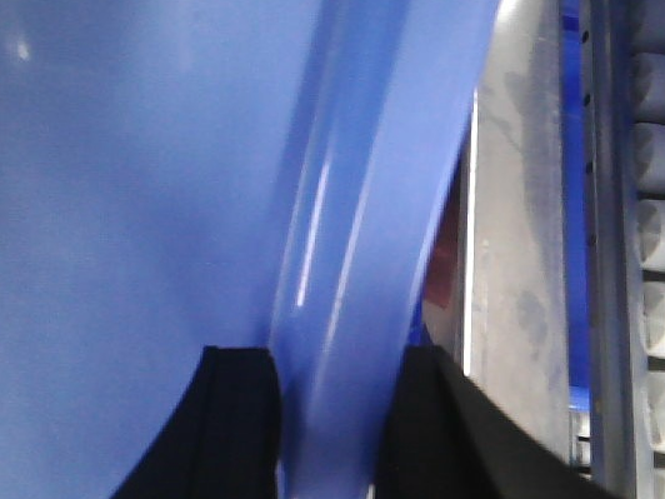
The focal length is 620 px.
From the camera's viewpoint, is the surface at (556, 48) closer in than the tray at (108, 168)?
no
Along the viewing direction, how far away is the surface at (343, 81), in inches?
6.1
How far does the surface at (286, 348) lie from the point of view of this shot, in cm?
11.8
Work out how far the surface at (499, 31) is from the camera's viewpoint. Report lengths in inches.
9.5
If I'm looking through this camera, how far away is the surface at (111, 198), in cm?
16.5
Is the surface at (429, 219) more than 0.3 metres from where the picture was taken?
no
